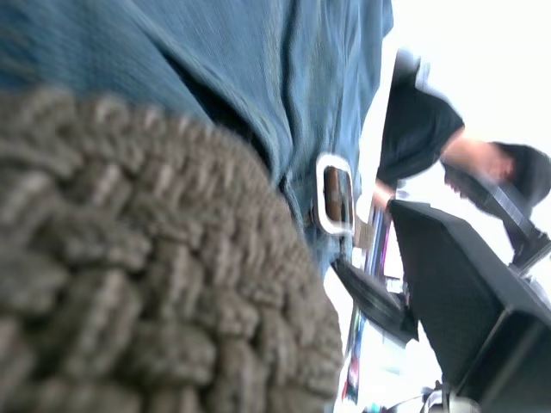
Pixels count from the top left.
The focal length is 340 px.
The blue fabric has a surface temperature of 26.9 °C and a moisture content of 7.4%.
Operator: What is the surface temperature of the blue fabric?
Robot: 26.9 °C
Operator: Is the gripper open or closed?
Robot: open
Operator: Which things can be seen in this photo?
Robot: chunky woven material, blue fabric, light-rimmed buckle-like object, dark gripper parts, person in dark clothing
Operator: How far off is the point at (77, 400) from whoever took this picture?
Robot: 58 mm
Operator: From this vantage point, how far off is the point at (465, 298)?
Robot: 85 mm
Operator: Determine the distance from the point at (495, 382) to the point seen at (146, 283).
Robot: 87 mm
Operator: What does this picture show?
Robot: A tilted close-up shows a chunky brown-grey woven material in front of blue fabric, with dark gripper parts at the right and a blurry person in dark clothing in the bright background.
